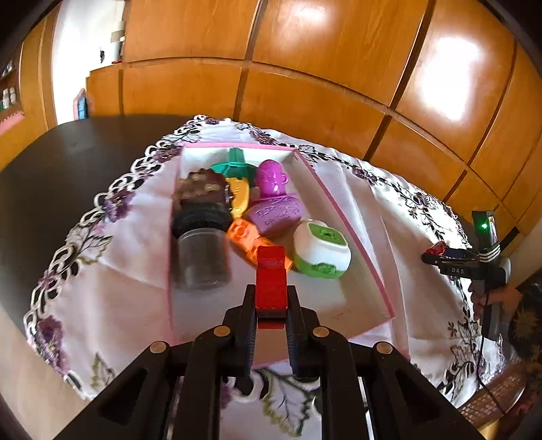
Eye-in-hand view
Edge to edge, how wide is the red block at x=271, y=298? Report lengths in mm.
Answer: approximately 15 millimeters
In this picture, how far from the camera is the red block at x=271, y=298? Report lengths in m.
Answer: approximately 0.096 meters
